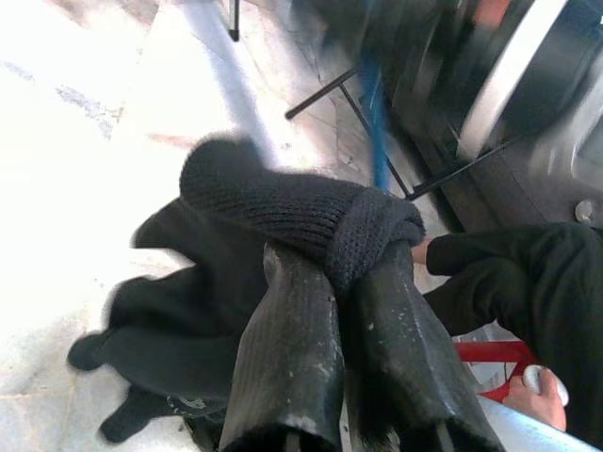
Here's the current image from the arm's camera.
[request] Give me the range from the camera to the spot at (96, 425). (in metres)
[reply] roughly 0.615 m
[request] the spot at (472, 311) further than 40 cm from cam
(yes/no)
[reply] yes
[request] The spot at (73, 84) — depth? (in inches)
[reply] roughly 31.9 in
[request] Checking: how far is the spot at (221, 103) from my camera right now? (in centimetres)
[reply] roughly 104.3 cm
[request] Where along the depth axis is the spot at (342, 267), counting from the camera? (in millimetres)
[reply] roughly 70 mm
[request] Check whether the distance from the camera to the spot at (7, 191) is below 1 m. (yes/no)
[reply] yes
